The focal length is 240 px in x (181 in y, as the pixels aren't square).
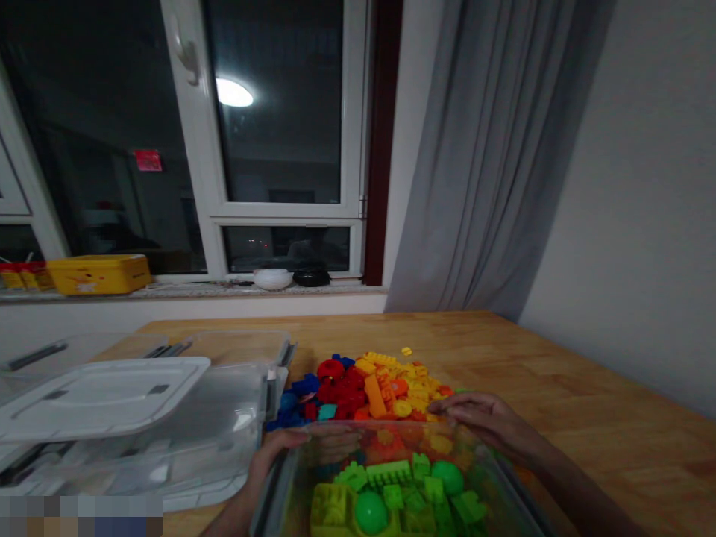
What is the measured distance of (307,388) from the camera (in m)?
0.502

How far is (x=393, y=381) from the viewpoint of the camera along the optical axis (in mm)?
496

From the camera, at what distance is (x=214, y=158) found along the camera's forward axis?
0.794m

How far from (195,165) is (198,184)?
80 millimetres

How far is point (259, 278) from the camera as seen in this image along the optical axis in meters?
0.854

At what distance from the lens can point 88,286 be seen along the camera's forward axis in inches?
27.79

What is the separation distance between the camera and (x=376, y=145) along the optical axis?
76.9cm

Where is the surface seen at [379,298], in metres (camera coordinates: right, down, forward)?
(0.084, 0.157, 0.943)

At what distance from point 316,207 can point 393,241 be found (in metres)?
0.335

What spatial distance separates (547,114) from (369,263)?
78.0cm

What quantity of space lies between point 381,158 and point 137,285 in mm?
1006

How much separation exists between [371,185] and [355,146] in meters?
0.225

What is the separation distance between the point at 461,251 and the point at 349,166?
0.576 metres

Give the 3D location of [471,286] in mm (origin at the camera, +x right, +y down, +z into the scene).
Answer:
(428, 92, 939)

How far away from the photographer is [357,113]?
838 mm

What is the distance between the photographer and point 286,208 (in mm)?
884

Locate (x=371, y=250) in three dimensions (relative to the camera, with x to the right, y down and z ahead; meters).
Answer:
(0.047, -0.089, 0.884)

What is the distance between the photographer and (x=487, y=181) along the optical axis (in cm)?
78.1
